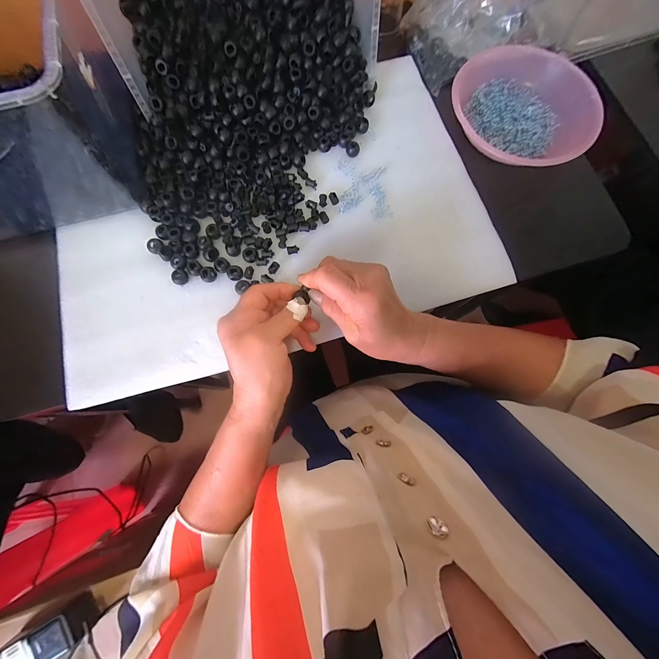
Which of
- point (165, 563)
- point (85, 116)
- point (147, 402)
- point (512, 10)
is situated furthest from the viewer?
point (147, 402)

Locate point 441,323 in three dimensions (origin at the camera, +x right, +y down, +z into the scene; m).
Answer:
(0.112, -0.006, 0.279)

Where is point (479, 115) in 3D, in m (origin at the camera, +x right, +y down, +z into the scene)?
(0.210, -0.298, 0.389)

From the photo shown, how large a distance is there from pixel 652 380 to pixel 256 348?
33.3cm

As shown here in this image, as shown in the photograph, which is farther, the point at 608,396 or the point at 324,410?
the point at 324,410

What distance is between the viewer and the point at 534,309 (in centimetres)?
93.0

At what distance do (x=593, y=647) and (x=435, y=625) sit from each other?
63 mm

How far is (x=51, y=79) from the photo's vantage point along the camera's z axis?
0.202 m

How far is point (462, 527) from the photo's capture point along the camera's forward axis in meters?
0.165

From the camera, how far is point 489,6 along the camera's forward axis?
0.376 metres

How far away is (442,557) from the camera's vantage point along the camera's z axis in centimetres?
15.4

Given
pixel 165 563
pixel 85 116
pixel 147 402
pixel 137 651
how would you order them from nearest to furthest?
pixel 137 651 < pixel 165 563 < pixel 85 116 < pixel 147 402

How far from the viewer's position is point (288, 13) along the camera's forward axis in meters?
0.331

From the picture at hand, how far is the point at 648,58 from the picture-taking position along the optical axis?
0.449m

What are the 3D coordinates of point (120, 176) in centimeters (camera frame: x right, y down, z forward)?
(-24.1, -17.6, 32.1)

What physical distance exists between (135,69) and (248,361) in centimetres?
36.6

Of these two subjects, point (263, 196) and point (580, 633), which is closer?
point (580, 633)

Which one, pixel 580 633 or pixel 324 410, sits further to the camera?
pixel 324 410

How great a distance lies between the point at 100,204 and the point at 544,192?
557mm

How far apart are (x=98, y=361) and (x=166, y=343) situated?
2.73 inches

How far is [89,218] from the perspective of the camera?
0.332 m

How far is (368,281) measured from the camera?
23.6cm

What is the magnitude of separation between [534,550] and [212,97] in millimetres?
500
